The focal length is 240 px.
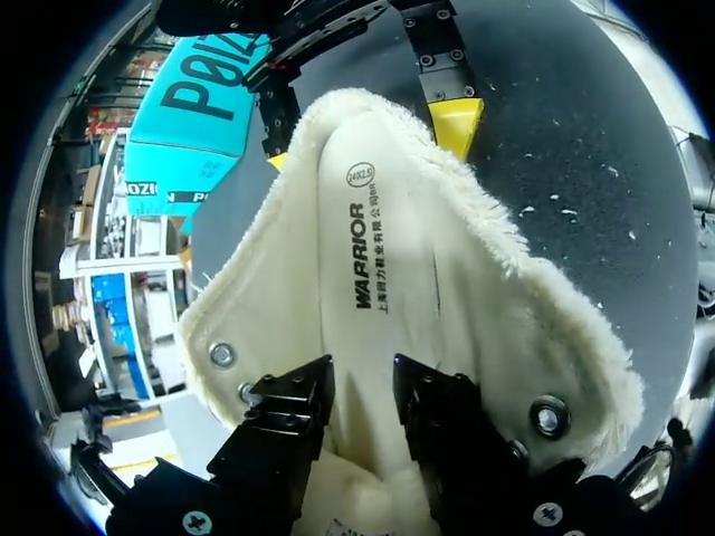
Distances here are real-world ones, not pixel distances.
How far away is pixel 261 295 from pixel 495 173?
12.2 centimetres

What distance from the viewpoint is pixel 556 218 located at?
0.255 ft

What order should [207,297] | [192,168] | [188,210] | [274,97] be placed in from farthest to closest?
1. [188,210]
2. [192,168]
3. [274,97]
4. [207,297]

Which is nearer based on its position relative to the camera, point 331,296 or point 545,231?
point 545,231

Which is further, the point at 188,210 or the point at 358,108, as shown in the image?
the point at 188,210

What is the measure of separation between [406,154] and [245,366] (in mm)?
114

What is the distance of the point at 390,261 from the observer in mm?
106

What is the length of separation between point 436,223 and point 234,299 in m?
0.088

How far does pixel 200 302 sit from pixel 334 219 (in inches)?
2.94

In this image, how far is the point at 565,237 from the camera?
0.076m

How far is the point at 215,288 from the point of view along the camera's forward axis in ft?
0.254

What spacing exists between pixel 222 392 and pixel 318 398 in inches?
1.60

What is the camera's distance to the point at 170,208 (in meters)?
0.321

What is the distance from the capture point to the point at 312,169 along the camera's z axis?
0.113 m

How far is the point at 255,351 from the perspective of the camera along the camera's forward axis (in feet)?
0.308

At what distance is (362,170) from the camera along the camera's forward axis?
0.103 meters

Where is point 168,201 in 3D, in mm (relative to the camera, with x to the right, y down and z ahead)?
(-342, -128, 291)

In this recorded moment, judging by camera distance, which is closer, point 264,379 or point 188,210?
point 264,379

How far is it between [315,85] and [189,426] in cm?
50.5

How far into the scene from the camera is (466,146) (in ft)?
0.247

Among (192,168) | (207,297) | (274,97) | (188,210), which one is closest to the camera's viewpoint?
(207,297)

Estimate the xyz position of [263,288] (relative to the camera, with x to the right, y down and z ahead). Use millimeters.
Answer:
(-45, 6, 99)

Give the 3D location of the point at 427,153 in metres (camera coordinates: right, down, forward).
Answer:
(0.025, -0.047, 0.081)
